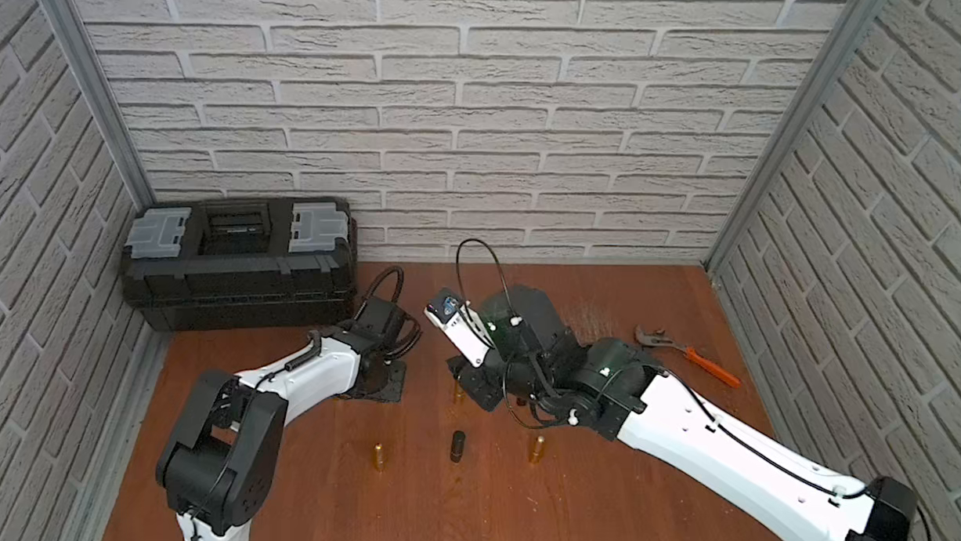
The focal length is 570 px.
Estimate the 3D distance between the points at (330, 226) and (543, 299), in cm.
59.4
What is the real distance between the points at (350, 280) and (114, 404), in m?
0.494
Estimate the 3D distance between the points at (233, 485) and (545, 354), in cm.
31.0
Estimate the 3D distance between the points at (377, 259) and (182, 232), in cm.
40.8
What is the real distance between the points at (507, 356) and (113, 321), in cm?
80.6
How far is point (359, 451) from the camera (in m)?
0.951
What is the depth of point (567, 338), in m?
0.550
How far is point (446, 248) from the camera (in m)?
1.248
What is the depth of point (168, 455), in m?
0.531
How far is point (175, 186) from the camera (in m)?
1.126
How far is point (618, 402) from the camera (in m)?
0.484
